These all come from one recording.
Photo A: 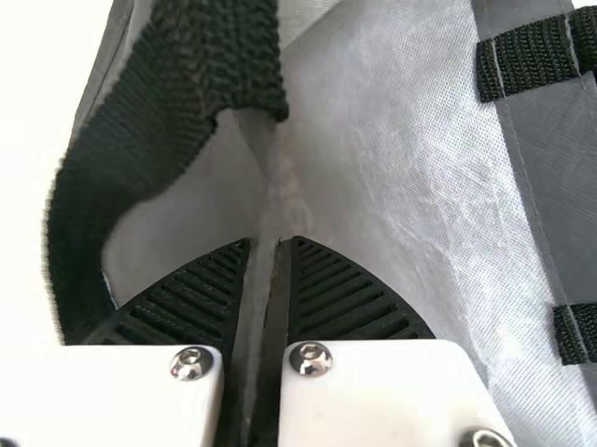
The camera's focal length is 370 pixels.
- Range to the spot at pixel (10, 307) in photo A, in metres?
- Roughly 0.328m
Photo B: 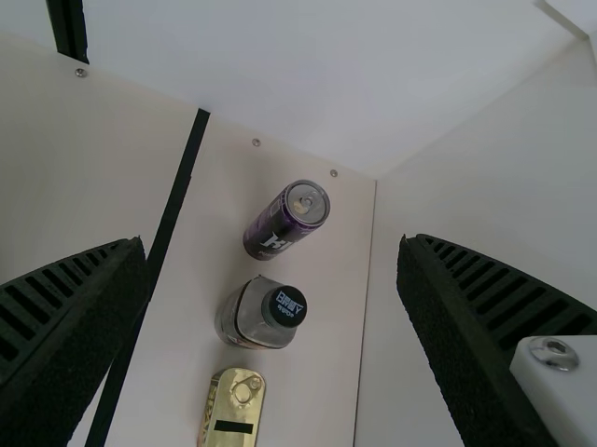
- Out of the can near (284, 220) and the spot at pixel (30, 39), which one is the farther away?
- The spot at pixel (30, 39)
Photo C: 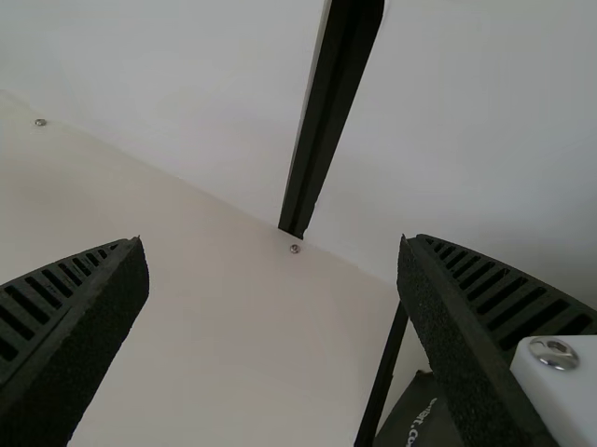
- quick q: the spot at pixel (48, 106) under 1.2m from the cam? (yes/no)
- Yes
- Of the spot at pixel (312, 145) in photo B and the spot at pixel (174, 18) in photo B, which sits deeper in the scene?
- The spot at pixel (312, 145) in photo B
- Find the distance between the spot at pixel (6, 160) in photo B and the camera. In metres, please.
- Roughly 0.423m
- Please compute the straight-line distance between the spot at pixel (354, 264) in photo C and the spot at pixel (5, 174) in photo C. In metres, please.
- Roughly 0.497m
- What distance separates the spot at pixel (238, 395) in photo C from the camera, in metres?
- Roughly 0.403m
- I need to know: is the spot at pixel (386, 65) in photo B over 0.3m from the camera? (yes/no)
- Yes
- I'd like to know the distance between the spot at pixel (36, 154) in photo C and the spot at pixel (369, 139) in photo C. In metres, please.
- Roughly 0.482m
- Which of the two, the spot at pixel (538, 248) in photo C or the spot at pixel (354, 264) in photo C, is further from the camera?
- The spot at pixel (354, 264) in photo C
